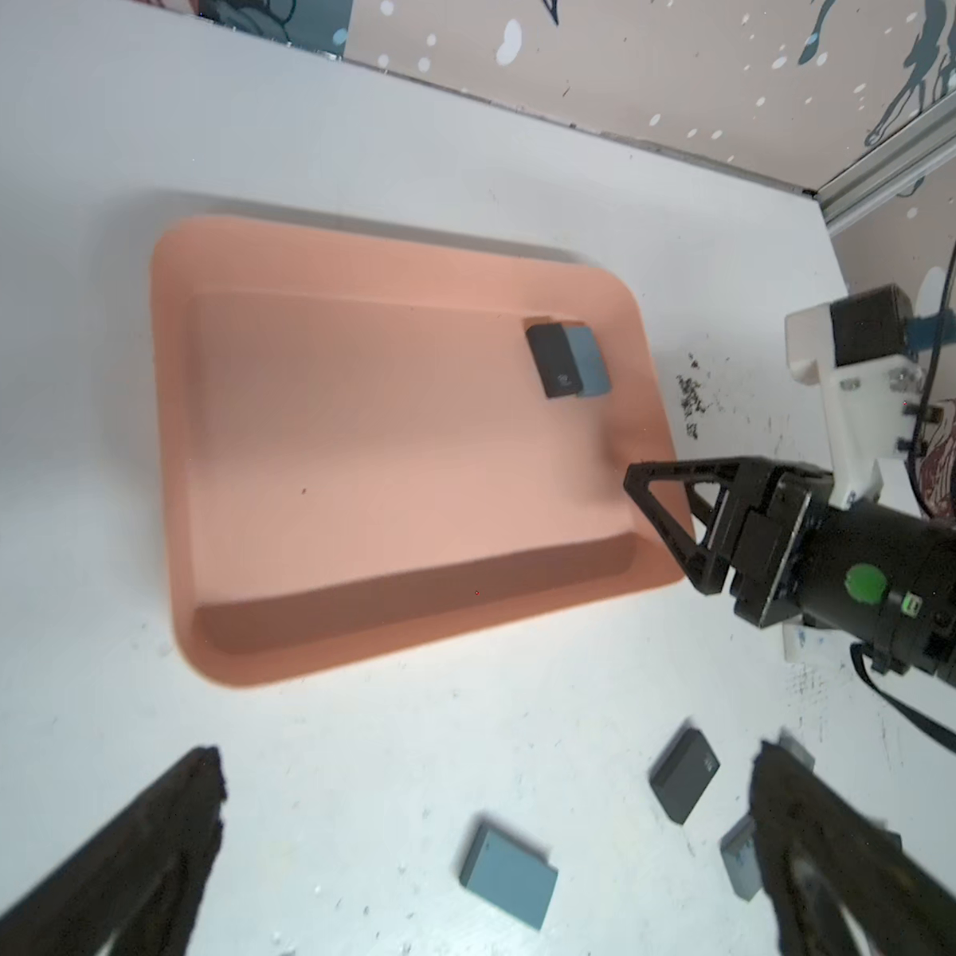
Lining my fingers up with the black eraser at x=690, y=765 takes a sideways move of 122 millimetres to the right.
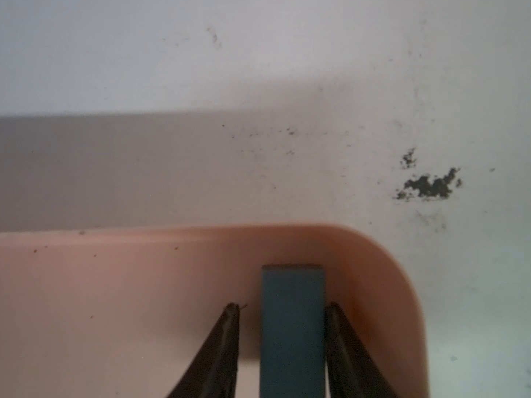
Lining my fingers up with the shallow salmon-pink plastic storage box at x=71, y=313 takes a sideways move of 88 millimetres to the left.
